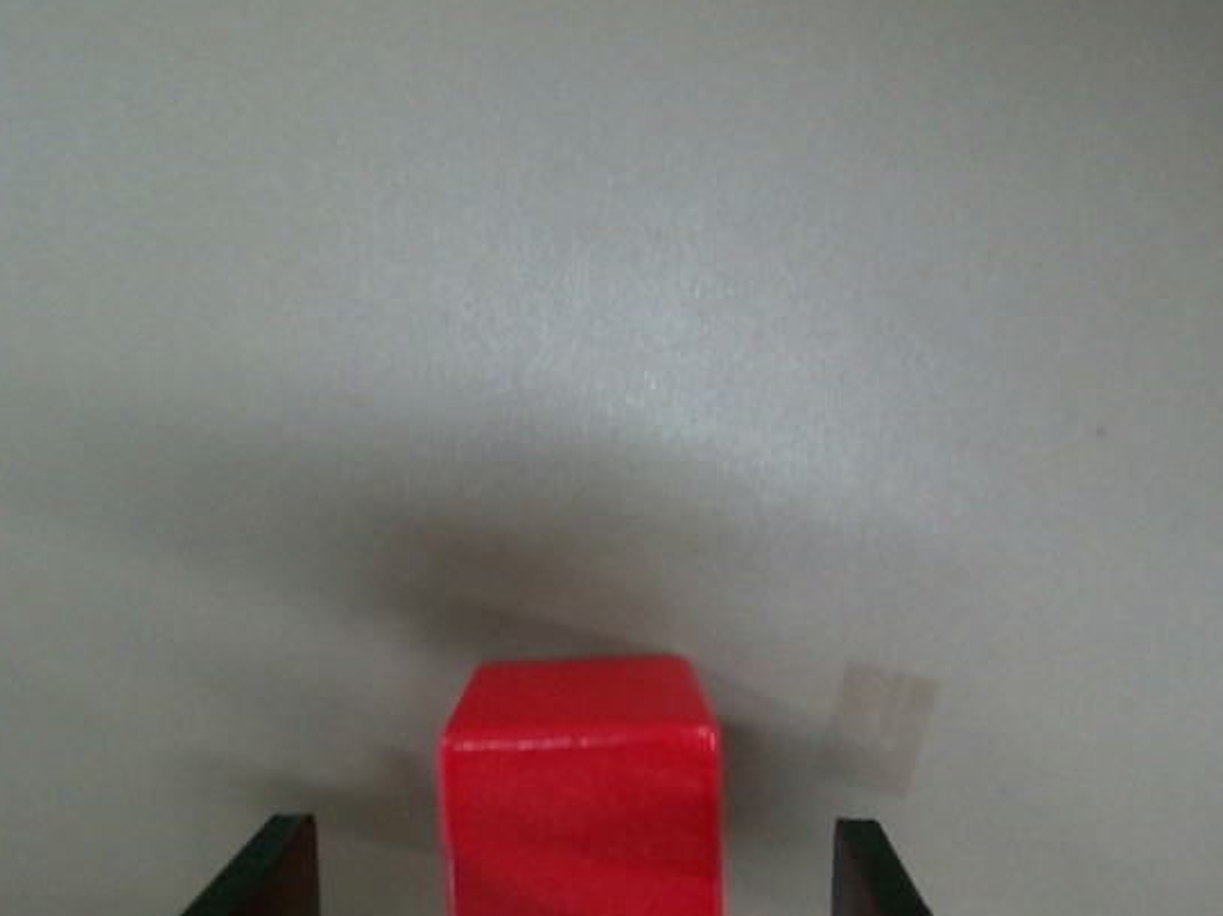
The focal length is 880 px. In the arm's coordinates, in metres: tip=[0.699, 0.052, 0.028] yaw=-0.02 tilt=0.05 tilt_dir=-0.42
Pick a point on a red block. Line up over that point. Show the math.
Red block: at (577, 763)
Where the gripper would land: (578, 838)
Gap right in the picture ≈ 0.001 m
Gap up in the picture ≈ 0.021 m
Picture right, in the arm's axes = (cos(yaw), sin(yaw)) = (cos(-0.02), sin(-0.02)) = (1.000, -0.020)
Picture up, in the arm's axes = (-sin(yaw), cos(yaw)) = (0.020, 1.000)
Move = gap right * picture right + gap up * picture up = 0.001 * (1.000, -0.020) + 0.021 * (0.020, 1.000) = (0.001, 0.021) m
Goal = tip + move = (0.699, 0.052) + (0.001, 0.021) = (0.700, 0.073) m
Length of the move = sqrt(0.001^2 + 0.021^2) = 0.021 m
Lined up already (within 0.02 m)? 0.021 >= 0.02, so no
